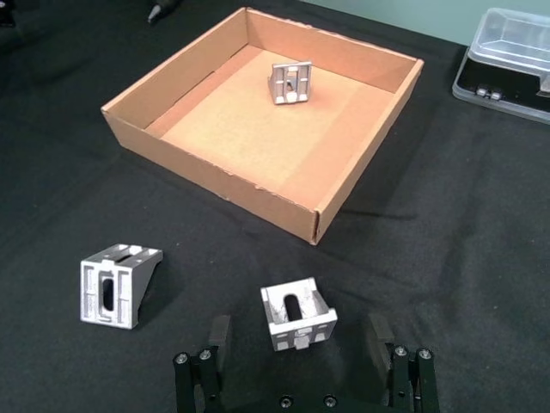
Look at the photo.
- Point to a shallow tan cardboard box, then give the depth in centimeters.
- 214,186, 25.9 centimetres
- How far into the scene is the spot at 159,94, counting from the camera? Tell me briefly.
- The spot at 159,94 lies at roughly 31.1 centimetres from the camera.
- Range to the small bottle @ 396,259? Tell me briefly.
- I can't tell, because I don't see any small bottle.
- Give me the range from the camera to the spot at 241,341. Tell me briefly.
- The spot at 241,341 sits 20.5 centimetres from the camera.
